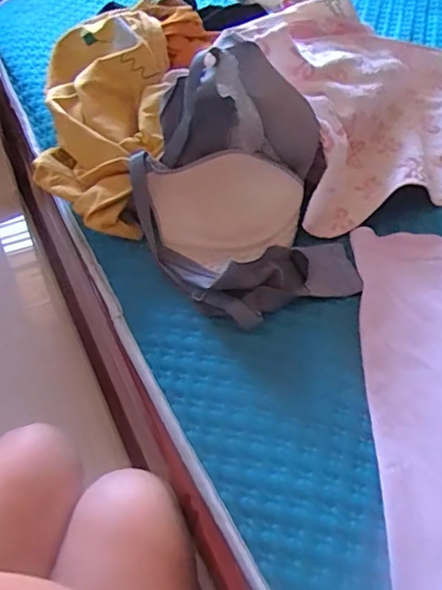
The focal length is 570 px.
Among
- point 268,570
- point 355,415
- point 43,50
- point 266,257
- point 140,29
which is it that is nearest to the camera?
point 268,570

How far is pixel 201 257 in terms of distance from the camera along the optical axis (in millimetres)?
603

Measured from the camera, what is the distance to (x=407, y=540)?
44.2 cm

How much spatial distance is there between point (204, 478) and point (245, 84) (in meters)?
0.37

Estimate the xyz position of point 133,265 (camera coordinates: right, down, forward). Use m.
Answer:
(-0.094, -0.032, 0.616)

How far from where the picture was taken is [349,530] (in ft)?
1.48

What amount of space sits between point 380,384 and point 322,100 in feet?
1.04

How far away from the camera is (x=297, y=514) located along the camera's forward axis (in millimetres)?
461

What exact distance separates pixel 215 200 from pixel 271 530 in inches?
12.54

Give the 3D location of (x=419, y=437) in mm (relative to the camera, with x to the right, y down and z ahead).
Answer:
(164, 116, 489)

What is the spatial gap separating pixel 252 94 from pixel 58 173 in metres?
0.24

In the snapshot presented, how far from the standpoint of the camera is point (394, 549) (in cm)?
43.8

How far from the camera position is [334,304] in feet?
1.90

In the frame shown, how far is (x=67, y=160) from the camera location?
0.68m

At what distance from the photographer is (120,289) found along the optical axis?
614mm

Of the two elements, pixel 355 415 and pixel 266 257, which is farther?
pixel 266 257

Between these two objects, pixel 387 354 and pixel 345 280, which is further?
pixel 345 280

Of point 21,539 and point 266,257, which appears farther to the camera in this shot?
point 266,257

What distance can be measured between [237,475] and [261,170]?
30.7cm

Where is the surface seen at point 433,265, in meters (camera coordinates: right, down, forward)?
(0.227, -0.032, 0.613)

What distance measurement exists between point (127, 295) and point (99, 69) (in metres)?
0.28

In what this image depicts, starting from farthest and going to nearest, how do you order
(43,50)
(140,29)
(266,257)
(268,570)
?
(43,50)
(140,29)
(266,257)
(268,570)

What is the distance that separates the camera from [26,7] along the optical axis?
3.026ft
